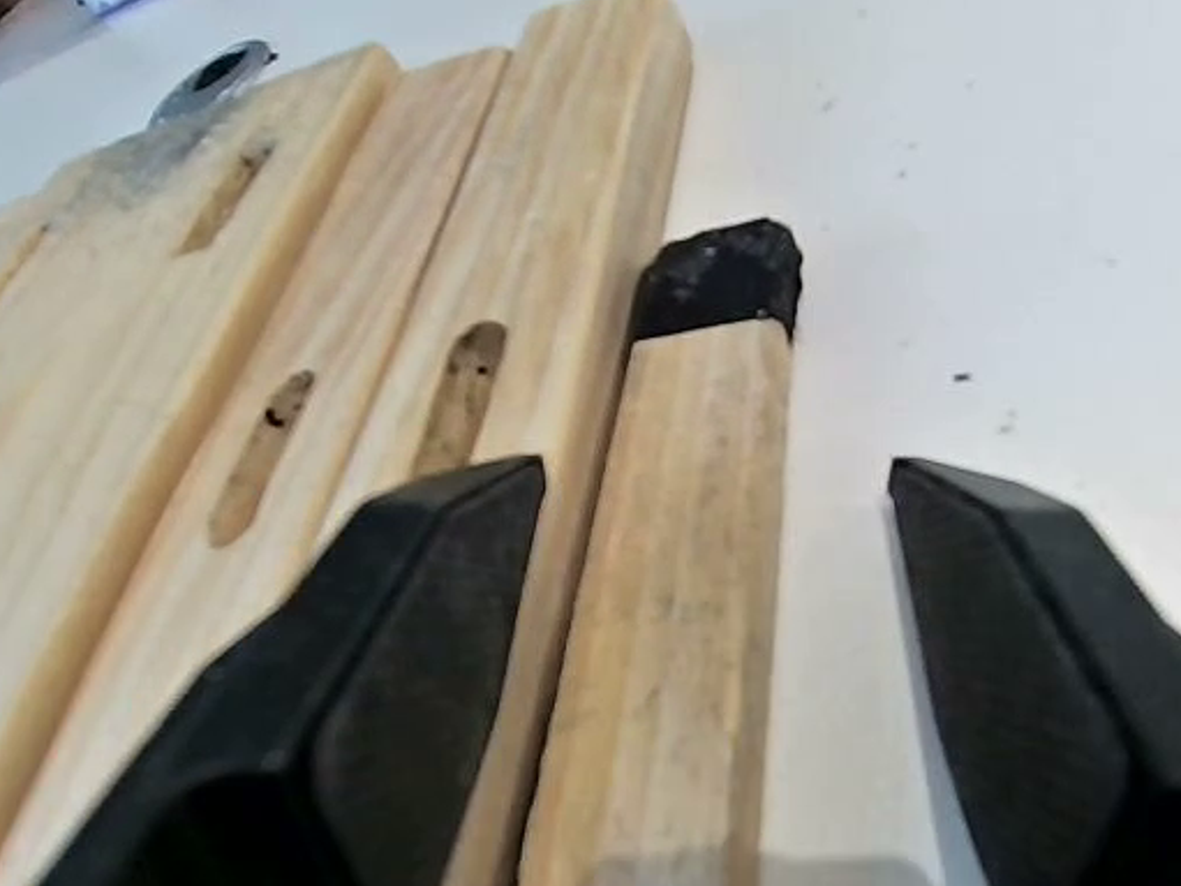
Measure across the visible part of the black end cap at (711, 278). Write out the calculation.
Real size ≈ 2.9 cm
Edges: (641, 278), (800, 278)
Size in the image = 800 − 641 = 159 px
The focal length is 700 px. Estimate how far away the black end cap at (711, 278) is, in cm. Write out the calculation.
Depth = focal length × real size ÷ size in the image = 700 × 2.9 ÷ 159 = 12.8 cm
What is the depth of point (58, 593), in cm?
11.5
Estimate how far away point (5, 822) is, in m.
0.10
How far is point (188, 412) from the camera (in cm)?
12.8
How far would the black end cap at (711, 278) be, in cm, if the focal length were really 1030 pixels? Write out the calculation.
Depth = focal length × real size ÷ size in the image = 1030 × 2.9 ÷ 159 = 18.8 cm
